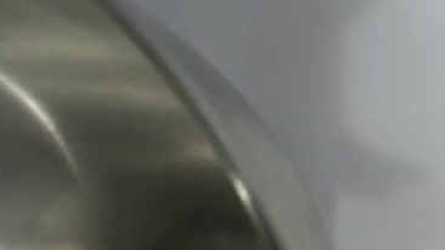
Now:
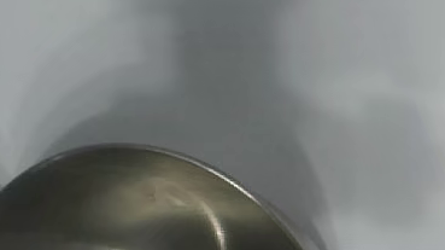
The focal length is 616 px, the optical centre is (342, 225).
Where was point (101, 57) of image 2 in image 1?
out of view
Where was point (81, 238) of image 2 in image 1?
out of view
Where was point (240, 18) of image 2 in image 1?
out of view
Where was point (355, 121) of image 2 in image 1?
out of view
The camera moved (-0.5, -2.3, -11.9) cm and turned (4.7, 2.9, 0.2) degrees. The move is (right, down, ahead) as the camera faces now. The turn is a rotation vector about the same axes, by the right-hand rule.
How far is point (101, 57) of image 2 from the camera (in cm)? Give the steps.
Match in image 1: out of view, so can't triangulate
Depth by eye ≈ 32.9 cm
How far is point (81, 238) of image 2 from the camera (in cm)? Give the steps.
Match in image 1: out of view, so can't triangulate
Depth by eye ≈ 29.1 cm
